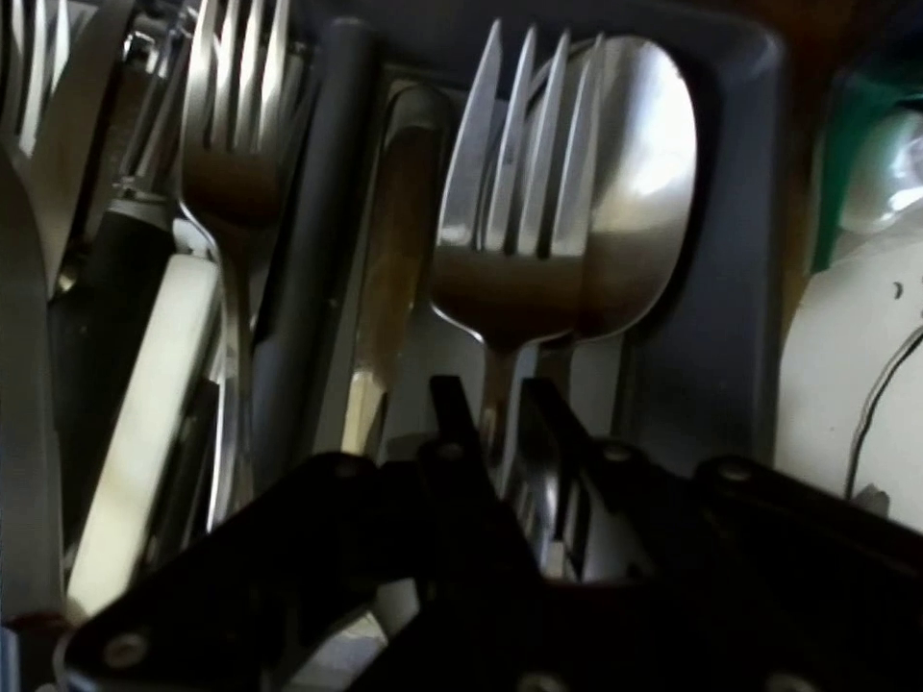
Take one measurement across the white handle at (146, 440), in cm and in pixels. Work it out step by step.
Real size ≈ 1.5 cm
Endpoints: (114, 430), (171, 448)
Size in pixels = sqrt((171 - 114)^2 + (448 - 430)^2) = 60 px
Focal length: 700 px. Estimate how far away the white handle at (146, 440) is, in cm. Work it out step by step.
Distance from the camera = focal length * real size / size in pixels = 700 * 1.5 / 60 = 17.5 cm
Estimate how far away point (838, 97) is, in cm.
19.3
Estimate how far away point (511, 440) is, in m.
0.177
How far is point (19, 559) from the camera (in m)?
0.163
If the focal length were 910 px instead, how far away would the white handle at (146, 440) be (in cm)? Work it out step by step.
Distance from the camera = focal length * real size / size in pixels = 910 * 1.5 / 60 = 22.8 cm
